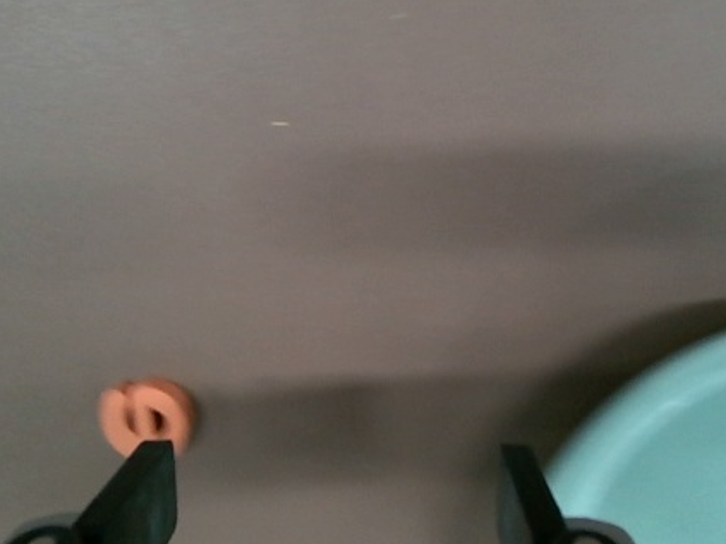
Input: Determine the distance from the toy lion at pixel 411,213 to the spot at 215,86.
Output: toy lion not found
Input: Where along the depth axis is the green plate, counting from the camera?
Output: ~0.20 m
